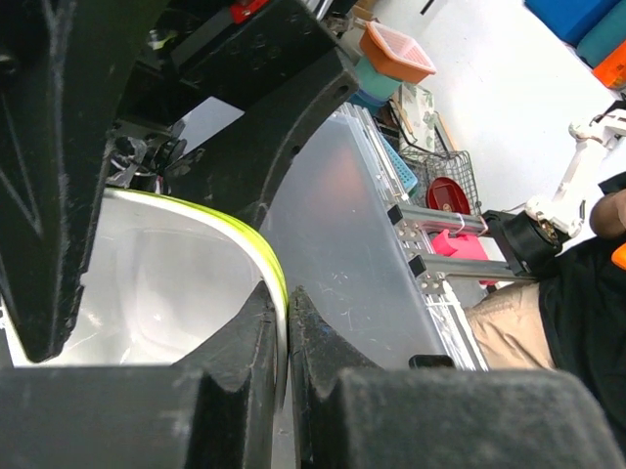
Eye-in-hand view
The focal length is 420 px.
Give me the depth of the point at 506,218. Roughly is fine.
36 in
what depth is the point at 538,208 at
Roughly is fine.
33 in
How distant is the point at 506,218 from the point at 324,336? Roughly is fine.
36 in
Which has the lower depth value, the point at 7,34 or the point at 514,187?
the point at 7,34
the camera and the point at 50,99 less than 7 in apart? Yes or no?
yes
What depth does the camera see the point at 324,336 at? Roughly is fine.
4 in
